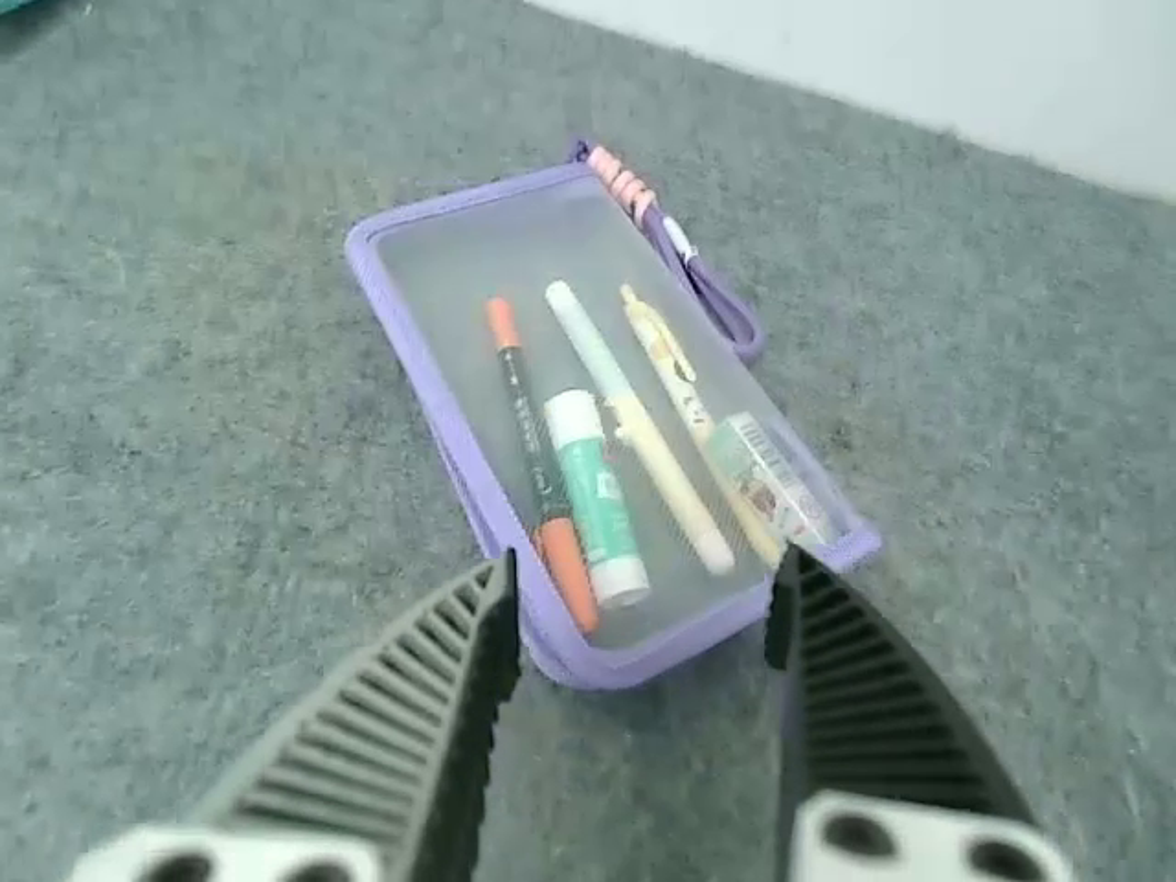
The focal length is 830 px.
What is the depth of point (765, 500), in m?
0.33
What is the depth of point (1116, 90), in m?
0.46
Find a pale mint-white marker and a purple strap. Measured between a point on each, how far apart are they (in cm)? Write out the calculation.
Pale mint-white marker: at (618, 574), depth ≈ 29.9 cm
Purple strap: at (732, 316), depth ≈ 38.2 cm
Offset in the image plane ≈ 11.9 cm
Depth offset = 38.2 - 29.9 = 8.3 cm
Straight-line distance = √(offset in the image plane² + depth offset²) = √(11.9² + 8.3²) = 14.5 cm
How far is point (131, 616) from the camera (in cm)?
26.1
